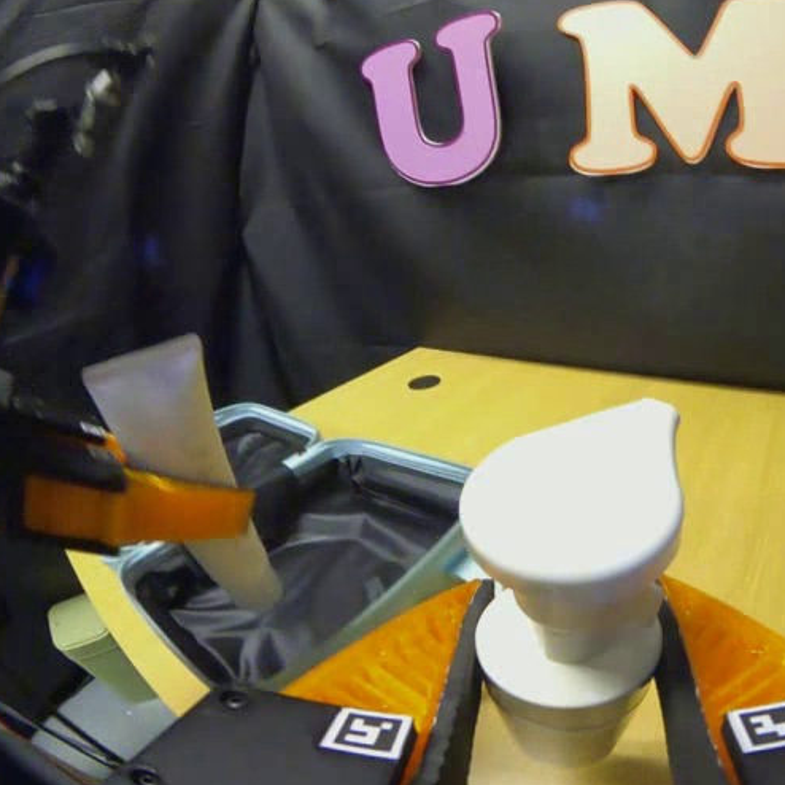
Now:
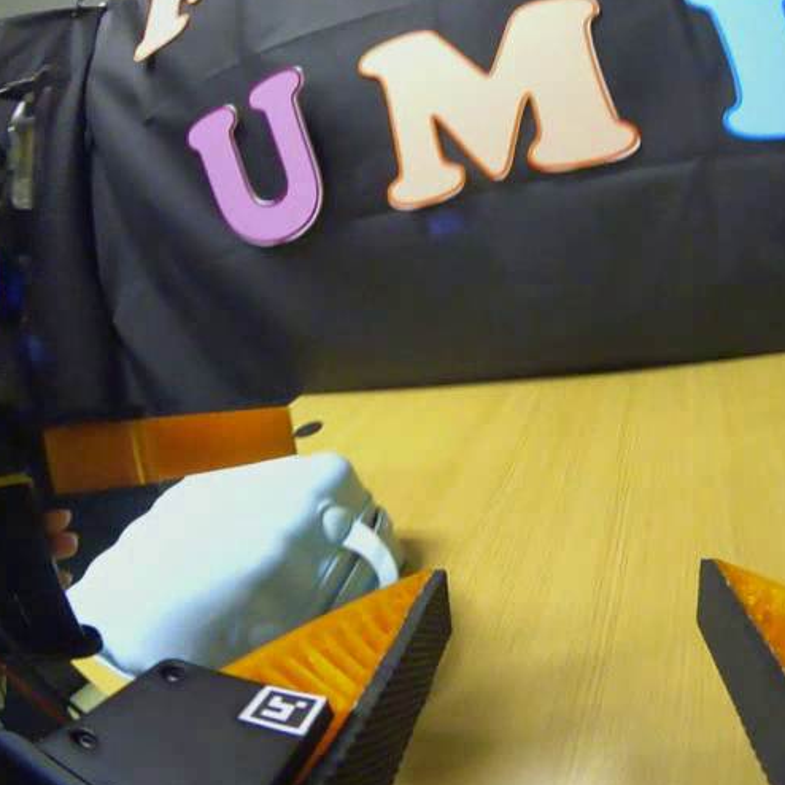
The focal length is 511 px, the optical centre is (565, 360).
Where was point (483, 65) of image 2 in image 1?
[691, 46]
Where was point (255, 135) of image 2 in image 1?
[436, 74]
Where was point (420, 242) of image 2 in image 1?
[592, 213]
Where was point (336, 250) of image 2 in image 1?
[500, 204]
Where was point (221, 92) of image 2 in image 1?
[406, 27]
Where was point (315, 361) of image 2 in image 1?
[447, 314]
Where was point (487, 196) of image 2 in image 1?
[674, 178]
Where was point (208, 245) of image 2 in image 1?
[361, 177]
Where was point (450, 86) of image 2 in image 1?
[654, 60]
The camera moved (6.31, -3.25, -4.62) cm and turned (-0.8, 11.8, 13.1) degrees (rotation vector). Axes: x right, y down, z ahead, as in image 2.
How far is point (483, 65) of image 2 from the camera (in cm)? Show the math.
Match in image 1: (691, 46)
Lens distortion: too large to triangulate
Depth by eye ≈ 62.8 cm
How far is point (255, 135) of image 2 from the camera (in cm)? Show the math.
Match in image 1: (436, 74)
Lens distortion: too large to triangulate
Depth by eye ≈ 68.7 cm
